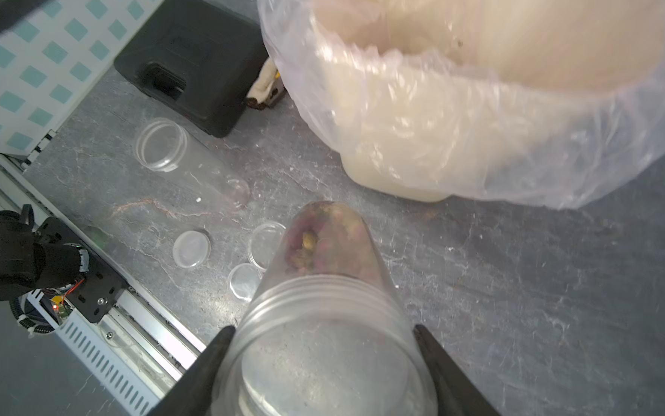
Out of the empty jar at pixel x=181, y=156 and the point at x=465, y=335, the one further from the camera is the point at x=465, y=335.
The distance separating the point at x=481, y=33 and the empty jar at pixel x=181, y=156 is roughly 0.371 metres.
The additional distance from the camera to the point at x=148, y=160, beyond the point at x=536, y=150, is 0.102 metres.
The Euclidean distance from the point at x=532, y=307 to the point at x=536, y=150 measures 0.300 metres.
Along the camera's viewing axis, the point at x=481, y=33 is 0.304 metres out.
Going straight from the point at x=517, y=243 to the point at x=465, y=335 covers 0.145 metres.
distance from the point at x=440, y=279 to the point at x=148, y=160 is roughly 0.390 metres
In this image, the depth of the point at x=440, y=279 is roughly 0.370 metres.
